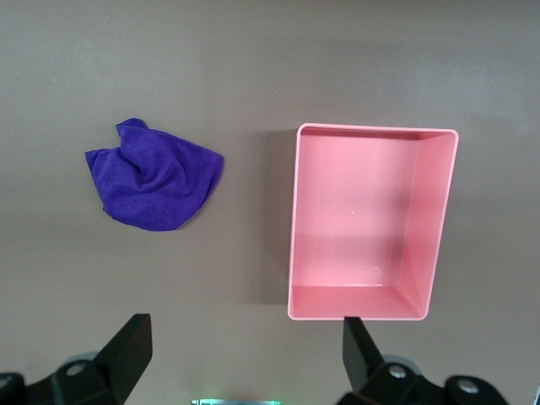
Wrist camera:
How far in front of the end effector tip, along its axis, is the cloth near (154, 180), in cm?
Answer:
38.8 centimeters
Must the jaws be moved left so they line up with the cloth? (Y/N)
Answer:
Y
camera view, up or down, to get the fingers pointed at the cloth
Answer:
up
